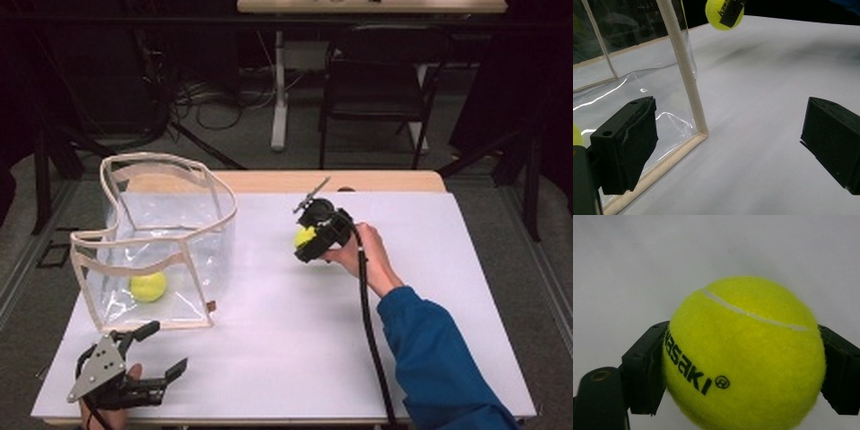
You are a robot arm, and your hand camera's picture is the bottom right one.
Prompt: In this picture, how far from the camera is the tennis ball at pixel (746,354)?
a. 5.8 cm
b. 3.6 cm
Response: a

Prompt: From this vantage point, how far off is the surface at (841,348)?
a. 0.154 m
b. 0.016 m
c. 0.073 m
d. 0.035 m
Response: c

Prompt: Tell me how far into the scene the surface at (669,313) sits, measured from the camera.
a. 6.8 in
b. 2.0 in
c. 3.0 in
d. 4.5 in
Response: a

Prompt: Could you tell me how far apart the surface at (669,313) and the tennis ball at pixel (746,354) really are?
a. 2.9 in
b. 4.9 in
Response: b

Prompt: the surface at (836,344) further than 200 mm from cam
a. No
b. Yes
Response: a

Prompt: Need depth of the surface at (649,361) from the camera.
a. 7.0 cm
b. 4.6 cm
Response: a

